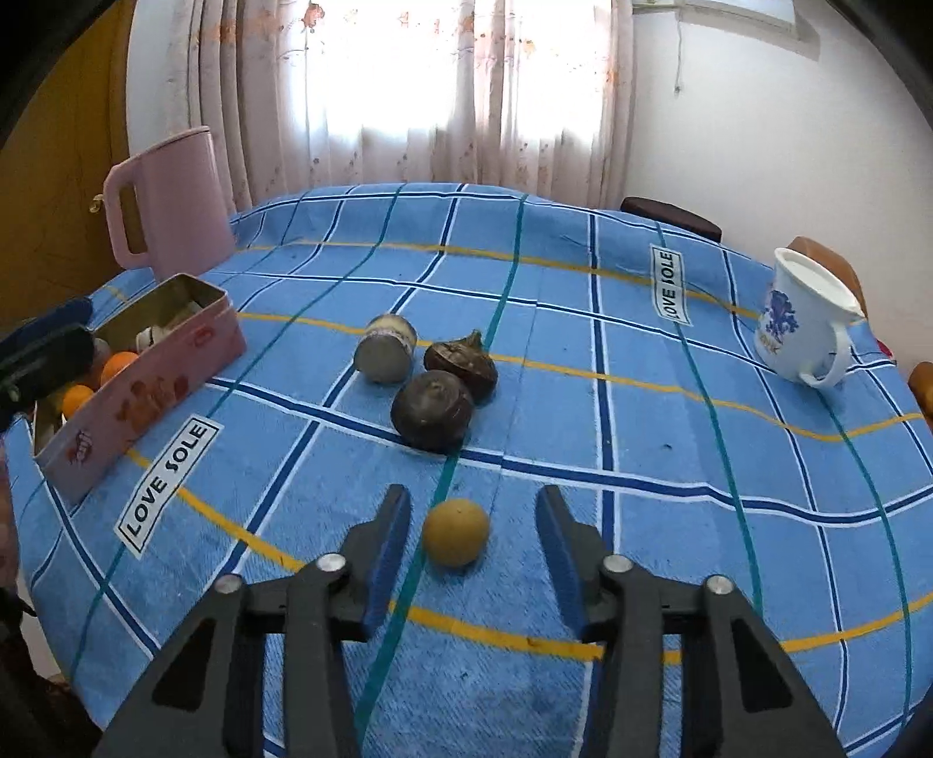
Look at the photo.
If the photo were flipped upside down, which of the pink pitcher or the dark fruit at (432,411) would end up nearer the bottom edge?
the pink pitcher
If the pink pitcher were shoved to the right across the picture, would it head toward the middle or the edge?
the middle
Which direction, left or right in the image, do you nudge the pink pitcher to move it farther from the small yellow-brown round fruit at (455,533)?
left
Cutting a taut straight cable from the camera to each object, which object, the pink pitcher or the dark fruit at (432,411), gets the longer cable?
the pink pitcher
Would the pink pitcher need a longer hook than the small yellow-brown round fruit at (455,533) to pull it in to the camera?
yes
